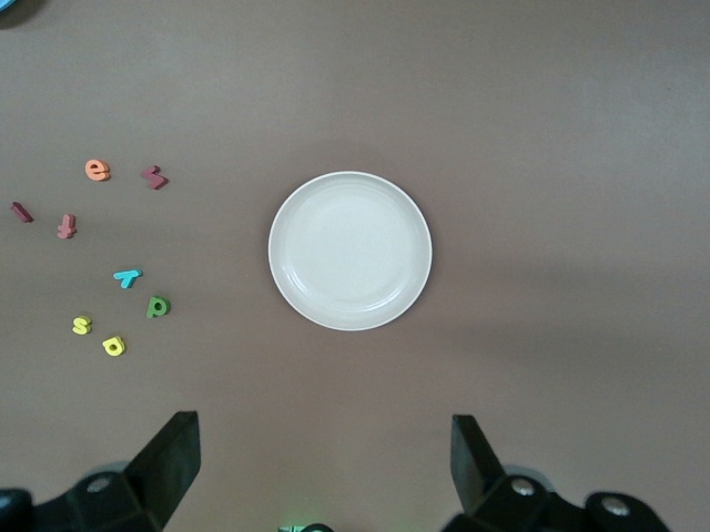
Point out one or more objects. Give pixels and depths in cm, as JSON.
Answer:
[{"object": "beige plate", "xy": [350, 251], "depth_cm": 54.1}]

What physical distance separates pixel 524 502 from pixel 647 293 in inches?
21.24

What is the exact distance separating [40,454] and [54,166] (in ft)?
1.47

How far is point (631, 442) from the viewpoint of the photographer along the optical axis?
0.58 metres

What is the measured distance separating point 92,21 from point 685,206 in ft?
2.40

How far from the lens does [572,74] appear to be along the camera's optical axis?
0.48 meters

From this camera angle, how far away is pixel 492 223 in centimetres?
52.3

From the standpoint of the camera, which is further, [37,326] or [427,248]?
[37,326]

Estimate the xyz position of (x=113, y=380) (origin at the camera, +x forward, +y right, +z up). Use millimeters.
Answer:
(619, -355, -164)

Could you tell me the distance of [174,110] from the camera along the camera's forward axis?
0.52 m

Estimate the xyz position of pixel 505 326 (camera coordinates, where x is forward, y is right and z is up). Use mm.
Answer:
(553, 190, -76)

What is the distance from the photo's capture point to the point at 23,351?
2.022 feet

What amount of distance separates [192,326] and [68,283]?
18.1 cm

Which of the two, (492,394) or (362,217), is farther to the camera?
(492,394)

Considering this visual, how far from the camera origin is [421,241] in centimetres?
51.9

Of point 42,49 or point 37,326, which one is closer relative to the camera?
point 42,49

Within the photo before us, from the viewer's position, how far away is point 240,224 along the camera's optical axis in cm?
54.7

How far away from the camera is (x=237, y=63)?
0.50 meters
